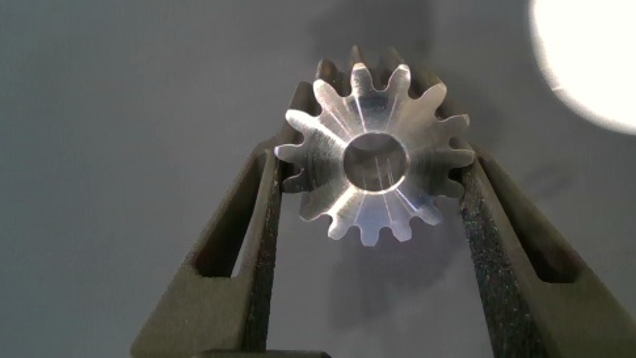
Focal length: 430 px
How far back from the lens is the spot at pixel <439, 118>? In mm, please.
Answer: 104 millimeters.
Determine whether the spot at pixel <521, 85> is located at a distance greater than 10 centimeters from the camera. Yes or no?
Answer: Yes.
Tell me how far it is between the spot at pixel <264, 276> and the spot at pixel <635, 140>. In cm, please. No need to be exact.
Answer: 23 centimeters.
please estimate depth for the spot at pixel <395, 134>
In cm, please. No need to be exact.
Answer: 10 centimeters.
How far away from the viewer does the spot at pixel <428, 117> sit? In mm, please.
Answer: 102 millimeters.
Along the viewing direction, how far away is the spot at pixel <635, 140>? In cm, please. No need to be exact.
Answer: 22 centimeters.
